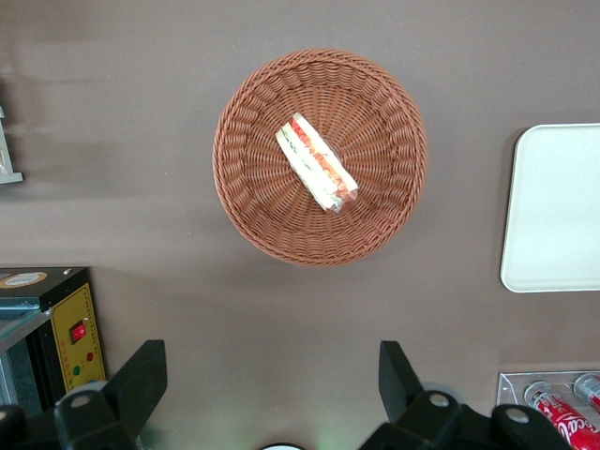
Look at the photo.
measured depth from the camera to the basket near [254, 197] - 55.0cm.
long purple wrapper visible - No.
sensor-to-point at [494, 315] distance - 61.4cm.
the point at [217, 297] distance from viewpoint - 60.6cm.
